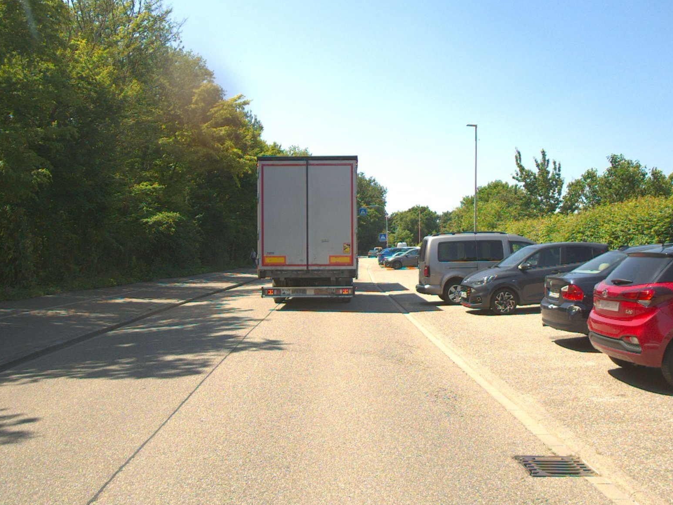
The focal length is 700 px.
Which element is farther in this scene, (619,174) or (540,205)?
(540,205)

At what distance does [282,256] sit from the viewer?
17325 millimetres

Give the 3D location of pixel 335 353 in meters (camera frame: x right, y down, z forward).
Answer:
(-0.01, 1.41, 10.36)

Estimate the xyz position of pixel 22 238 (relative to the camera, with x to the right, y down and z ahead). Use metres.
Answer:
(-10.23, -0.42, 22.84)

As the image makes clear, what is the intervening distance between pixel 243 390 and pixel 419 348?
13.3 feet

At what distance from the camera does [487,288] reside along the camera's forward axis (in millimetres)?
15754

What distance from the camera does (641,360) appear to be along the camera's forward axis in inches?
292

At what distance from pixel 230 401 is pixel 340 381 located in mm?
1592

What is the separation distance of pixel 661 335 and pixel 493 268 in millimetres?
8749

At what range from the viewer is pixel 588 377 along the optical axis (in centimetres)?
819

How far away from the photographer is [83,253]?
28442 mm

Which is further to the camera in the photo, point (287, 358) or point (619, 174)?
point (619, 174)

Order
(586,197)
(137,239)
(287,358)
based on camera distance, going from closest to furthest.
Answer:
1. (287,358)
2. (586,197)
3. (137,239)

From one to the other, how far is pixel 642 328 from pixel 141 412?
5054 mm

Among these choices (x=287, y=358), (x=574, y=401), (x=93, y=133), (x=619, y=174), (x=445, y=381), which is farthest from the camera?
(x=619, y=174)

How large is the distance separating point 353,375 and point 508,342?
12.2 feet

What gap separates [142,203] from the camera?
121ft

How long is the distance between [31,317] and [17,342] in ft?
13.0

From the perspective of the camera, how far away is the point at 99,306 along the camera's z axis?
18650 millimetres

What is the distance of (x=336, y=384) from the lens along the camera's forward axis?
7.99 meters

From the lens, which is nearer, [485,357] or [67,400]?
[67,400]

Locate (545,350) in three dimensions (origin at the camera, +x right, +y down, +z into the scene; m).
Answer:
(3.04, 1.36, 10.26)

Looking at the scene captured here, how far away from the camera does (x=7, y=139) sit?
59.2 ft
